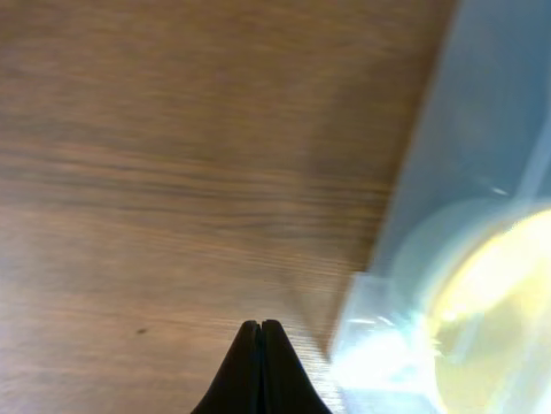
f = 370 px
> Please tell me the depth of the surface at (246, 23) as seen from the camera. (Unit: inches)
7 inches
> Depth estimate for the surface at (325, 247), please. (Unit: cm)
22 centimetres
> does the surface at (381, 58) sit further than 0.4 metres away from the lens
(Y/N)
N
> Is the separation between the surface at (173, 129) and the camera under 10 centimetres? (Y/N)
N
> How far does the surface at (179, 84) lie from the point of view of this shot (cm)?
19 centimetres
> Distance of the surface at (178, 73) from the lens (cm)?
18 centimetres
